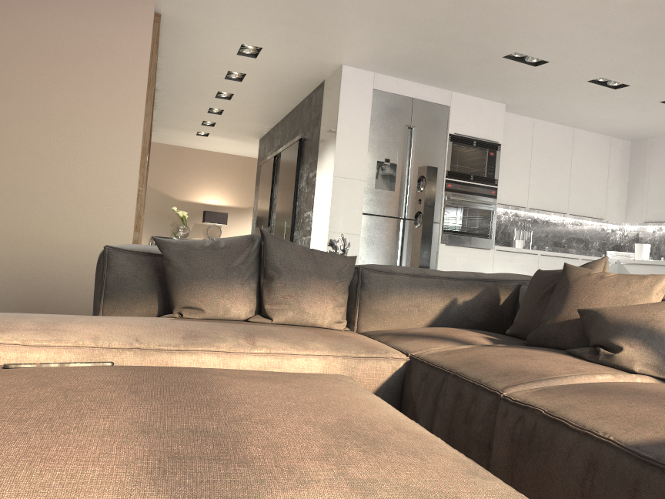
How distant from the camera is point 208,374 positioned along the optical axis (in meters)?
1.41

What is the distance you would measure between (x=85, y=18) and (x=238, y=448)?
4770mm

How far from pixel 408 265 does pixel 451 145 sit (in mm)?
1299

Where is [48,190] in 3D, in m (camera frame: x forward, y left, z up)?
(4.96, 1.97, 0.41)

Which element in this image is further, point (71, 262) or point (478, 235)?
point (478, 235)

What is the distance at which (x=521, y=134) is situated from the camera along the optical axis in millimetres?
7413

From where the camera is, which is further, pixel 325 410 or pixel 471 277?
pixel 471 277

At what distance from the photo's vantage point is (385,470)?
37.3 inches

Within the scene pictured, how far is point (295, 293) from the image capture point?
2.72 meters

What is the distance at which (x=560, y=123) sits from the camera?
24.9 feet

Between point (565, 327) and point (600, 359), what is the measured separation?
1.32 feet

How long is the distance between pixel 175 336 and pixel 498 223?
5997mm

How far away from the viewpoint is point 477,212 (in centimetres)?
689

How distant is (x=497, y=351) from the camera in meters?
2.20

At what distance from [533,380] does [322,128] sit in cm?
520

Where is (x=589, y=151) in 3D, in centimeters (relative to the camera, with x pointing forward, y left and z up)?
(784, -307, 118)

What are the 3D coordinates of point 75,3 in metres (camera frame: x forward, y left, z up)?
(5.00, 1.81, 1.75)

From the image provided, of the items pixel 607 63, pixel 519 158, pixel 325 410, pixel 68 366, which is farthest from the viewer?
pixel 519 158

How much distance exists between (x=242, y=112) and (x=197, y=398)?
8010 mm

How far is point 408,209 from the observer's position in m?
6.54

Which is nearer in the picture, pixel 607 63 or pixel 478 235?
pixel 607 63

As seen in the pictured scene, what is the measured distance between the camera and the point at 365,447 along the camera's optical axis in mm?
1027

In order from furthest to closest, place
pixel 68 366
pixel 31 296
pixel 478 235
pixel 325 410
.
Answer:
pixel 478 235
pixel 31 296
pixel 68 366
pixel 325 410
